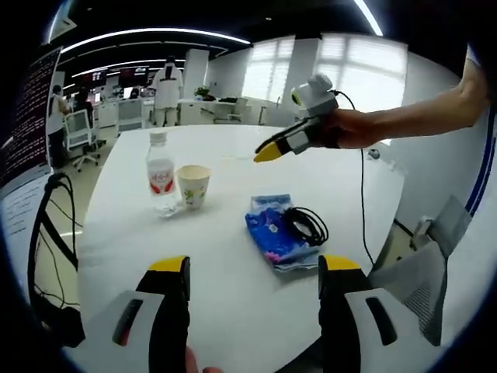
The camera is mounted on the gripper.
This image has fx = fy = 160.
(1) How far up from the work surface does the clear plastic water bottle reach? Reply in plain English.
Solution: Its top is 6.7 inches up.
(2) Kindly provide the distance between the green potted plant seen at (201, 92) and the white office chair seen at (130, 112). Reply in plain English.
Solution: Somewhere around 76.8 inches.
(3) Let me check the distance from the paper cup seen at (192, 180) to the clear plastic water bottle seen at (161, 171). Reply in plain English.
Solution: Looks like 2.7 inches.
